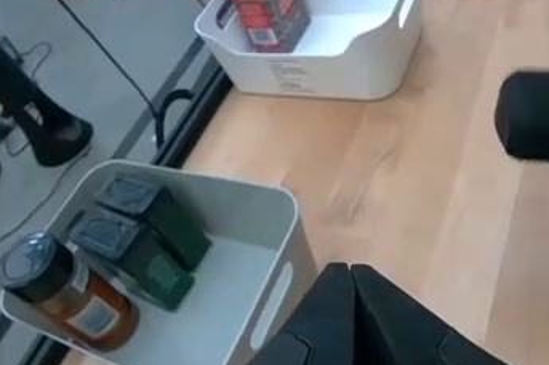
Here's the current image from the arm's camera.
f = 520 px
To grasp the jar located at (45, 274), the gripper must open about 4.2 centimetres.
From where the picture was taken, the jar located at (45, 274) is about 32.6 centimetres away.
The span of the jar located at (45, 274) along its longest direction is 10.9 centimetres.
